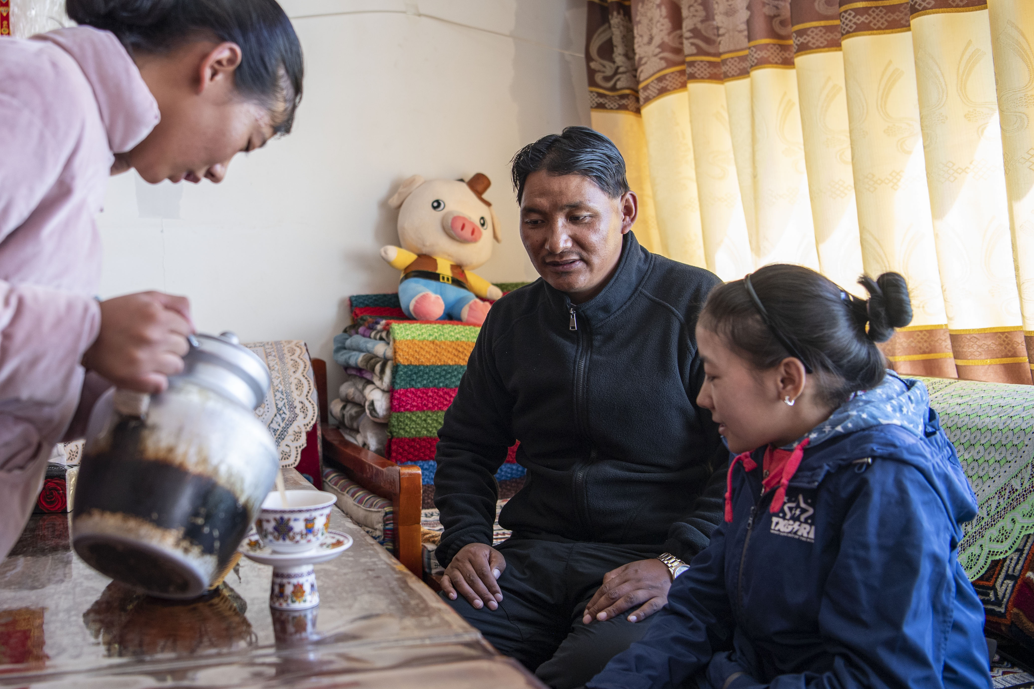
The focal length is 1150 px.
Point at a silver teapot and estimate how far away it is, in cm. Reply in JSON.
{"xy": [175, 473], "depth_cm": 106.9}
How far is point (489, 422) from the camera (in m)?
1.903
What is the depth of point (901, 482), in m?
1.274
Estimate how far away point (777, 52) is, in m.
2.206
